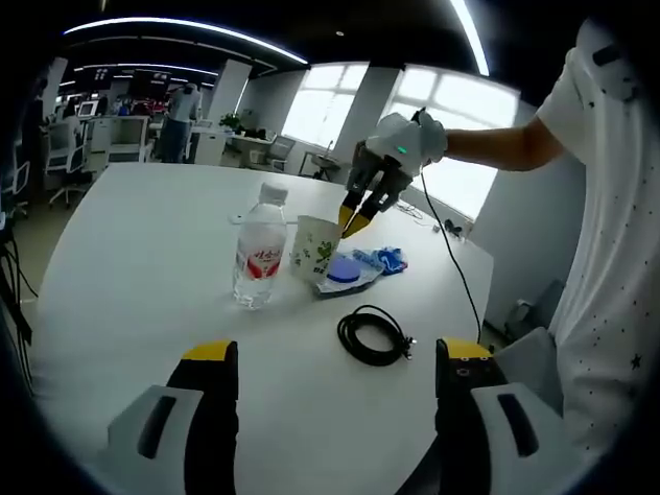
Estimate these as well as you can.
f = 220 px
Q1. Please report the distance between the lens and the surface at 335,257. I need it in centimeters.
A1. About 50.8 cm from the camera.

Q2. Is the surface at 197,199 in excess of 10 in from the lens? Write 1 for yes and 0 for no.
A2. 1

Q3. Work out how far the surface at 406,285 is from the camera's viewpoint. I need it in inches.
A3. 20.8 in from the camera.

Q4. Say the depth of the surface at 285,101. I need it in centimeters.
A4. Somewhere near 411.5 cm.

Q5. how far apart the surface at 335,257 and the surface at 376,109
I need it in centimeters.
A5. 308.0 cm or so.

